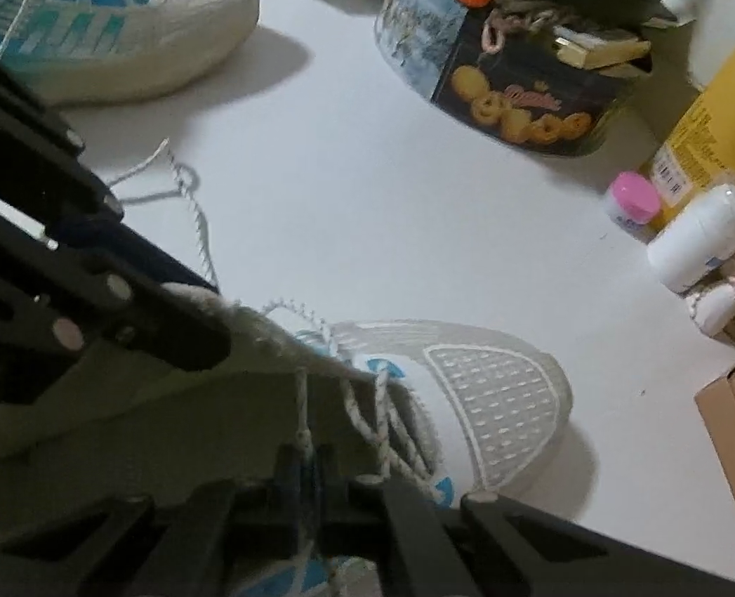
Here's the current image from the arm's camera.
For this image, determine the depth of pixel (93, 331).
=> 10.1 cm
Which one's further back, pixel (203, 31) or pixel (331, 429)?
=> pixel (203, 31)
How far is pixel (562, 246) from where the picture was taken?
=> 33.8 cm
